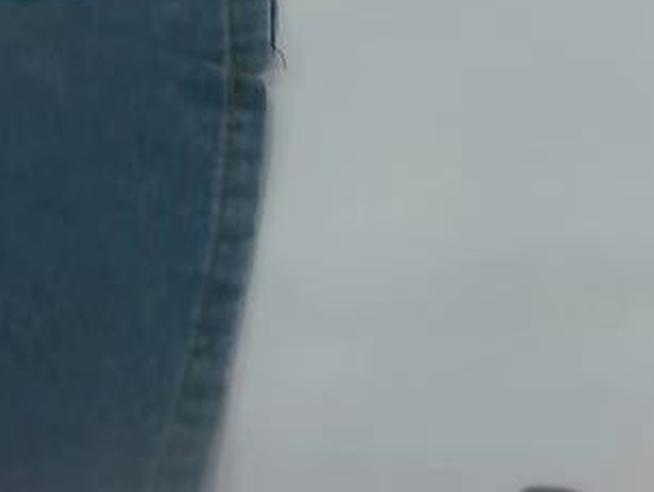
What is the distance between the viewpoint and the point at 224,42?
53.9cm

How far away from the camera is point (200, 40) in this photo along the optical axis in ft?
1.77

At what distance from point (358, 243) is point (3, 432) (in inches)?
5.54

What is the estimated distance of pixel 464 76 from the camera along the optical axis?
1.740ft

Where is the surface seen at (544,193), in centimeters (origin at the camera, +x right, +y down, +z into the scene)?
(8.3, -2.0, 49.6)

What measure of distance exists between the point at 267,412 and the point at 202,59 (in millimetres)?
158

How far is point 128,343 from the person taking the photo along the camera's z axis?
0.47 m

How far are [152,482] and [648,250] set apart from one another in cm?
19.6

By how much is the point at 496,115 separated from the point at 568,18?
0.06 meters

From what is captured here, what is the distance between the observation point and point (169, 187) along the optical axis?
1.641 feet

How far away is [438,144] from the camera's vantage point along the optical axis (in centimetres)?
51.2

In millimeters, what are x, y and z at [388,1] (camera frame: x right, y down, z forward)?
(26, -104, 555)

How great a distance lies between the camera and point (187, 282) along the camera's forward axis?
47.8 cm

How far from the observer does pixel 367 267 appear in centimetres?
48.1

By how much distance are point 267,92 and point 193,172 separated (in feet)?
0.16

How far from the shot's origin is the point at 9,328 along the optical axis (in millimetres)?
472

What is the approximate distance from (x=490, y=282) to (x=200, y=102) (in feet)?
0.45

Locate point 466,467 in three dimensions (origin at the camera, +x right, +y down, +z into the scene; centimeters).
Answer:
(4.7, 7.4, 43.9)
